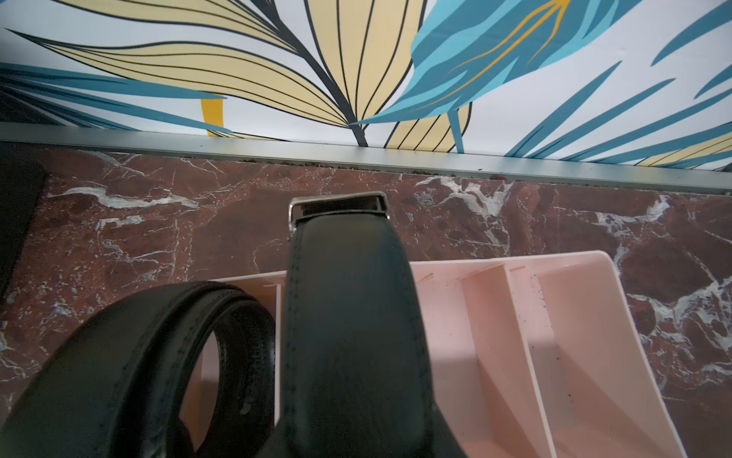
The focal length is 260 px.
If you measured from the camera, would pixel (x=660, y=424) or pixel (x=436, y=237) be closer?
Pixel (x=660, y=424).

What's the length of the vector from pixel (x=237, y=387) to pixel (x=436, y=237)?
About 191mm.

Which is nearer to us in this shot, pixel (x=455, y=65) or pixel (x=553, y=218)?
Pixel (x=455, y=65).

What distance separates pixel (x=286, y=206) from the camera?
About 242mm.

